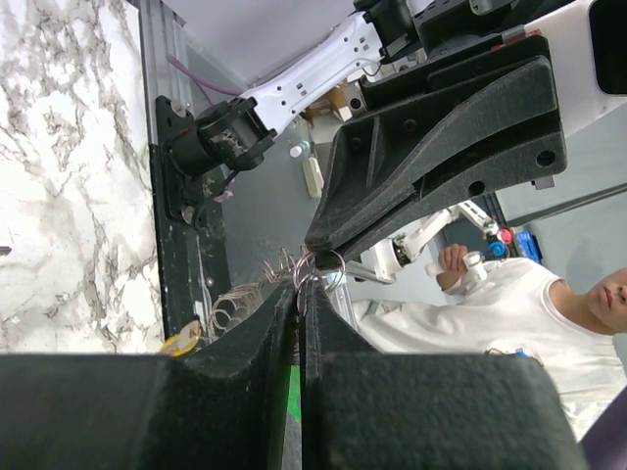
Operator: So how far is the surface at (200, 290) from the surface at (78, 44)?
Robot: about 34.0 centimetres
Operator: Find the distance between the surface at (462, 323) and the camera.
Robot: about 105.9 centimetres
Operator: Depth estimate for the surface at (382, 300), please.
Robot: about 126.5 centimetres
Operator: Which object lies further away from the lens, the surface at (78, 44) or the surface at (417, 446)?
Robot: the surface at (78, 44)
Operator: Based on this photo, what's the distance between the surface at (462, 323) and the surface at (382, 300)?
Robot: about 28.1 centimetres
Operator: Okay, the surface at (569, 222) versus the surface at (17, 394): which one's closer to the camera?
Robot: the surface at (17, 394)
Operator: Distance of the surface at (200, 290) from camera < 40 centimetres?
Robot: no
